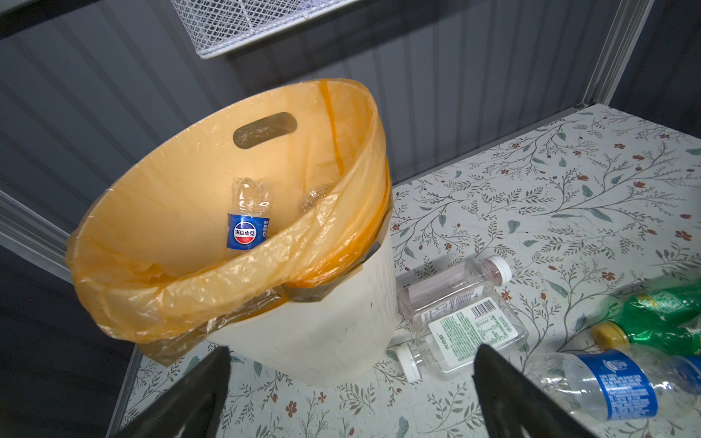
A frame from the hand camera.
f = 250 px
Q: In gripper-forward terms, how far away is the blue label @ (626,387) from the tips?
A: 3.0 inches.
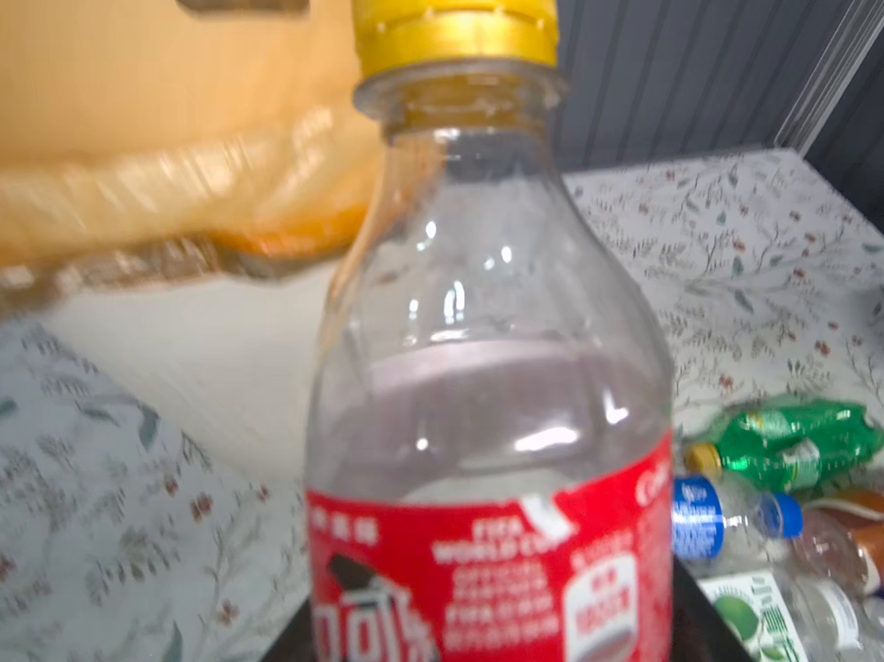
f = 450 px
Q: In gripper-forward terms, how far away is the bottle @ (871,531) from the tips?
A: 5.8 inches.
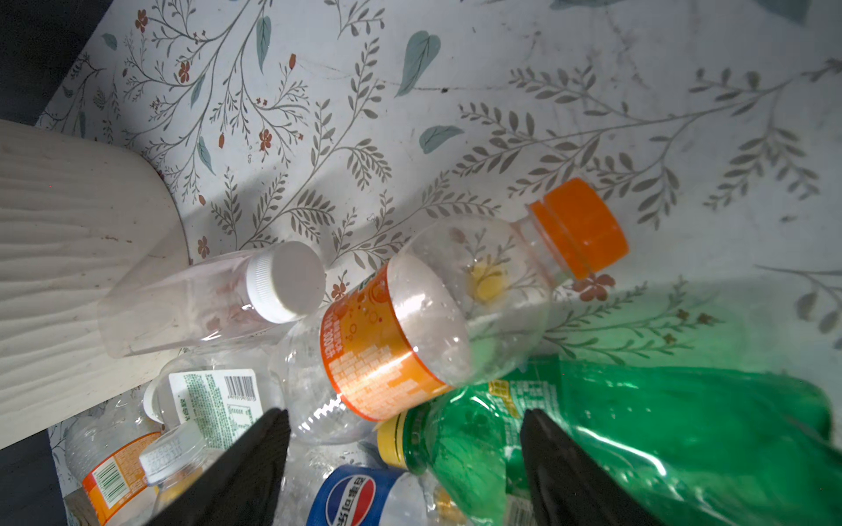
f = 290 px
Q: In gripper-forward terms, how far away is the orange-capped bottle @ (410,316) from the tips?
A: 0.9 inches.
